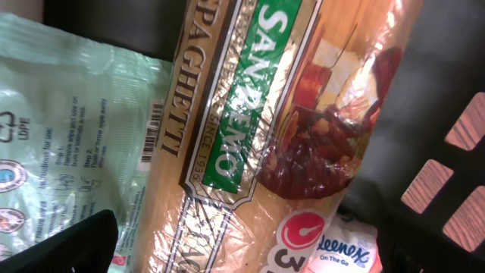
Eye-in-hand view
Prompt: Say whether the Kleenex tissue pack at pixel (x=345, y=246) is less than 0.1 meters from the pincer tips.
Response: yes

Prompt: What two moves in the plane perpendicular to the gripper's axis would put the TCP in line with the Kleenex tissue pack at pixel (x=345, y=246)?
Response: The alignment correction needed for the Kleenex tissue pack at pixel (x=345, y=246) in the gripper frame is 2.0 inches right and 1.0 inches down.

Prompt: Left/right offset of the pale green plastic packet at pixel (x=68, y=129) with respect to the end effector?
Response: 2.1 inches left to line up with the pale green plastic packet at pixel (x=68, y=129).

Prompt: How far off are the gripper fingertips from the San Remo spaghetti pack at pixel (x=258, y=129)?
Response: Around 1.5 inches to the San Remo spaghetti pack at pixel (x=258, y=129).

